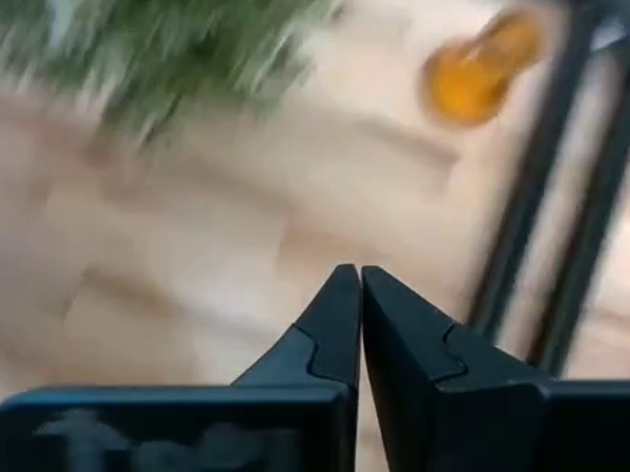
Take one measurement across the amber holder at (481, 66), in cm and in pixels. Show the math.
True size ~ 5.5 cm
Opposite edges: (468, 39), (503, 102)
Size in the image = sqrt((503 - 468)**2 + (102 - 39)**2) = 72 px
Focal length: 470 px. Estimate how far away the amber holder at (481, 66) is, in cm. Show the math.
Depth = focal length * true size / size in the image = 470 * 5.5 / 72 = 35.9 cm
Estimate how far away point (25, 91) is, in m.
0.348
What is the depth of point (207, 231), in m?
0.348
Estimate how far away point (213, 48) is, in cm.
28.5
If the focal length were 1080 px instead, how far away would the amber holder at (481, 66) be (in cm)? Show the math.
Depth = focal length * true size / size in the image = 1080 * 5.5 / 72 = 82.5 cm
